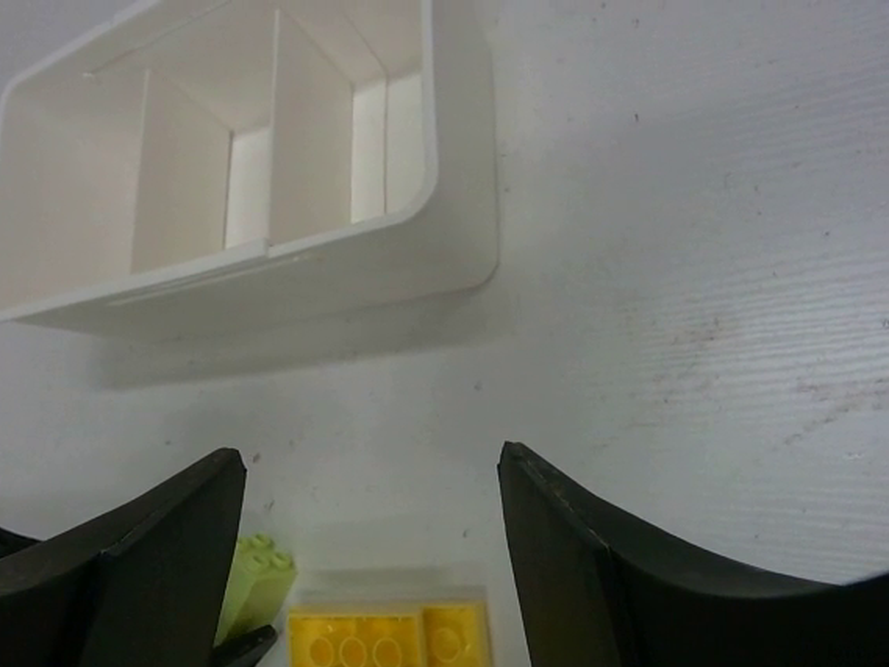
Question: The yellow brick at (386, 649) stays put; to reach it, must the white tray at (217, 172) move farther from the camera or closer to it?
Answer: closer

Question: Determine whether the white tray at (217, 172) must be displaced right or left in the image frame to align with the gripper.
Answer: right

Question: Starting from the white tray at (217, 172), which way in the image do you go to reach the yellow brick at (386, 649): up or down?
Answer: down

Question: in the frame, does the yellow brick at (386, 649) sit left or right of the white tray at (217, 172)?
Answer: right

